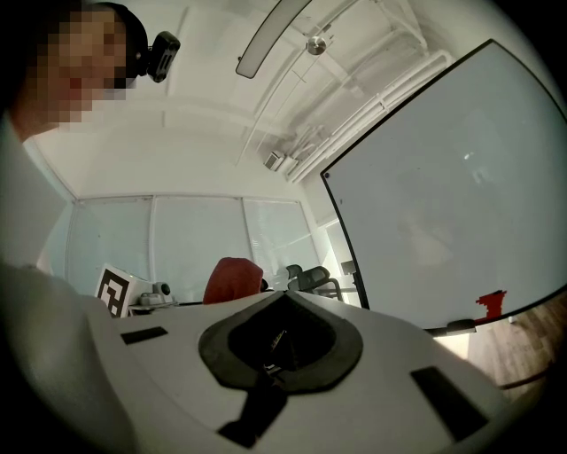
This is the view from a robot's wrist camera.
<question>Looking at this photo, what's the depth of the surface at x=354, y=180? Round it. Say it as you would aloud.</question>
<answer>two feet</answer>
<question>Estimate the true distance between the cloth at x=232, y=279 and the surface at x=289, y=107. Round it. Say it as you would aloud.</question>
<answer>nine feet</answer>
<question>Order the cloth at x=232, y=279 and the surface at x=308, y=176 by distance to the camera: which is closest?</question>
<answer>the cloth at x=232, y=279</answer>
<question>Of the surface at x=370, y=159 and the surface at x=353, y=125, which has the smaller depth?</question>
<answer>the surface at x=370, y=159</answer>
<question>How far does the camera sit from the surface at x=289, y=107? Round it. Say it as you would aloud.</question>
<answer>six feet</answer>
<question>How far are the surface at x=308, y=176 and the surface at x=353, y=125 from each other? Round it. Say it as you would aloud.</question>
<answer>four feet</answer>
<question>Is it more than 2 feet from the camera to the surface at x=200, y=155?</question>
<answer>yes</answer>
